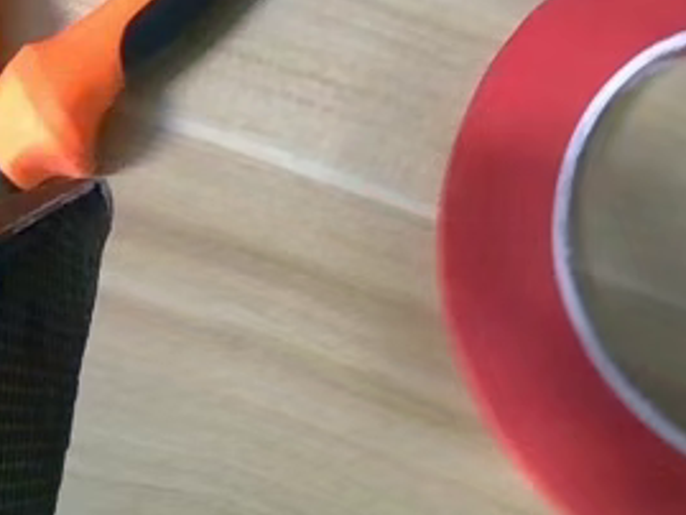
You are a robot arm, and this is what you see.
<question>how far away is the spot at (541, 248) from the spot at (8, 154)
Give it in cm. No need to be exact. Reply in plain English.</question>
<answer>Looks like 9 cm.</answer>
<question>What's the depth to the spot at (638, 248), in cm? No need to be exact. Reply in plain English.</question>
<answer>Looks like 17 cm.</answer>
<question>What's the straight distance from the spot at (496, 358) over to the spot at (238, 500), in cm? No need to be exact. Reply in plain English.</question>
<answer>Just about 5 cm.</answer>
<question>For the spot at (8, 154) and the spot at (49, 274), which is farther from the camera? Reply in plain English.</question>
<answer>The spot at (8, 154) is the more distant one.</answer>
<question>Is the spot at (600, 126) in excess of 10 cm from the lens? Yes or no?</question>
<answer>Yes</answer>
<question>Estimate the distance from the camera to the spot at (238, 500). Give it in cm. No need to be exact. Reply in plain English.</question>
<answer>I'd estimate 16 cm.</answer>
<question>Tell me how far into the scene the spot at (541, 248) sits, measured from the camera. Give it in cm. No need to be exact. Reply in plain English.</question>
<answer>Approximately 17 cm.</answer>
